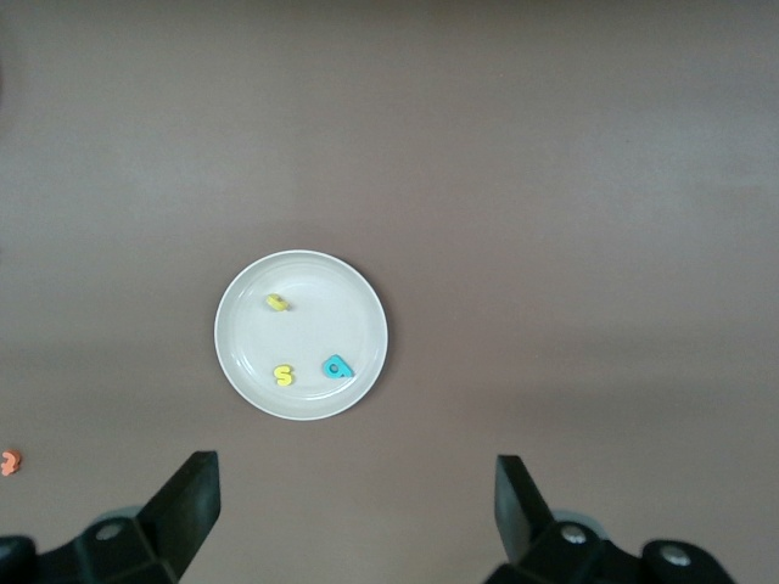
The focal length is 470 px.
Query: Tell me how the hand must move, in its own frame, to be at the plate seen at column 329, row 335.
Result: 2.4 inches to the left, 1.4 inches down and 15.5 inches forward
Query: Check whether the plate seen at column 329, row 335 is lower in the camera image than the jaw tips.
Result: No
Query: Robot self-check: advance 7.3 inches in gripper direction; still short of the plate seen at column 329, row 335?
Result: Yes
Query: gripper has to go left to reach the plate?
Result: Yes
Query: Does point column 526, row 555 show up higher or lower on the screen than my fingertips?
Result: Lower
